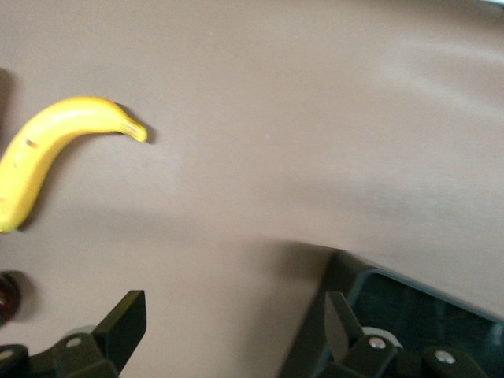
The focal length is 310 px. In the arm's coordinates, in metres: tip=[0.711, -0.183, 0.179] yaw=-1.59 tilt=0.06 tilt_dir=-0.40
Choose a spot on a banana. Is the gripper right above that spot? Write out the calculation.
Banana: at (47, 153)
Spot straight below the gripper: (242, 241)
Offset right in the image ≈ -0.198 m
Offset up in the image ≈ 0.101 m
Image right, in the arm's axes = (cos(yaw), sin(yaw)) = (cos(-1.59), sin(-1.59)) = (-0.019, -1.000)
Image up, in the arm's axes = (-sin(yaw), cos(yaw)) = (1.000, -0.019)
Move = offset right × image right + offset up × image up = -0.198 × (-0.019, -1.000) + 0.101 × (1.000, -0.019) = (0.105, 0.196) m
Target = tip + move = (0.711, -0.183) + (0.105, 0.196) = (0.816, 0.013) m
Length of the move = √(0.105² + 0.196²) = 0.222 m
Lined up (within 0.02 m)? 0.222 ≥ 0.02, so no
